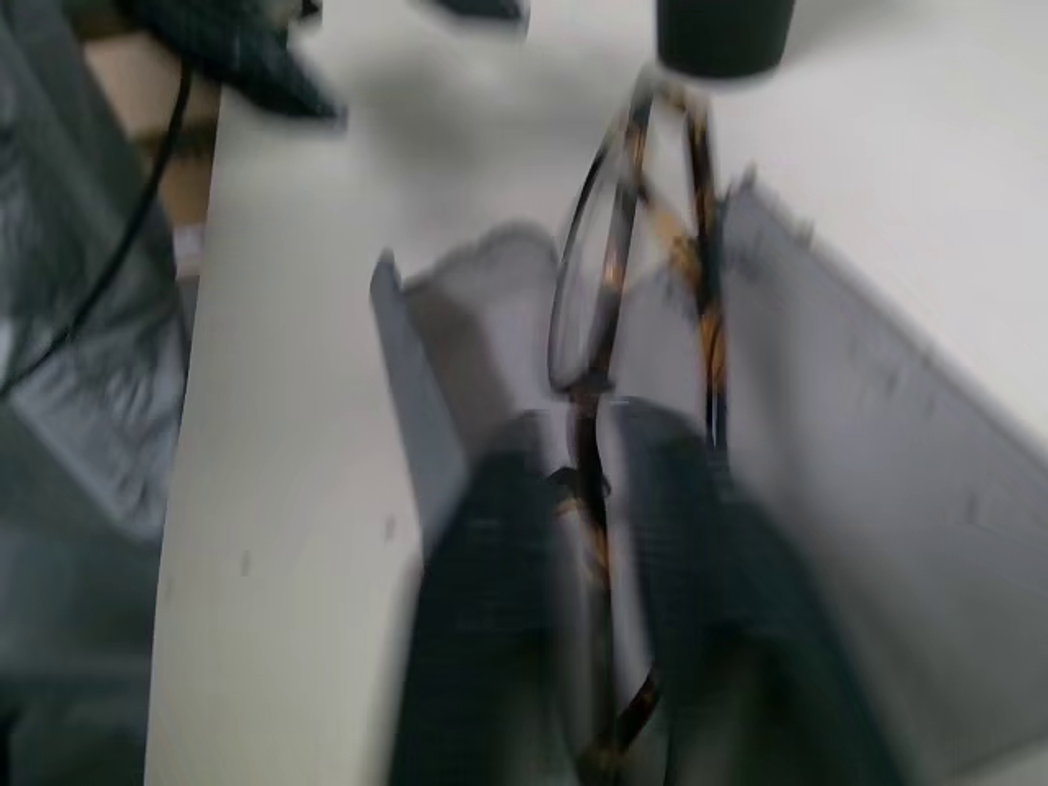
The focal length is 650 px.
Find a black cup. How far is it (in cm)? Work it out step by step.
Pixel: (714, 40)
Edge pixels: (659, 39), (785, 39)
Apparent span = 785 - 659 = 126 px
True span ≈ 5.5 cm
Distance = focal length · true span / apparent span = 650 · 5.5 / 126 = 28.4 cm
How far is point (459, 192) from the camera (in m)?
0.252
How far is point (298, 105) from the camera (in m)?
0.152
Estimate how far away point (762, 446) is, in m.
0.152
